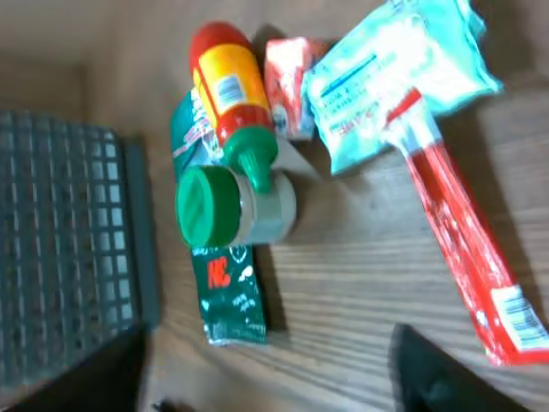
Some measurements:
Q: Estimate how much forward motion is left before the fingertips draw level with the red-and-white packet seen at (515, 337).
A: 0.064 m
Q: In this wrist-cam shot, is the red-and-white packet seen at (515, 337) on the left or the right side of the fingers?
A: right
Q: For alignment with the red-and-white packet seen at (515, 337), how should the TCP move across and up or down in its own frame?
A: 0.118 m right, 0.061 m down
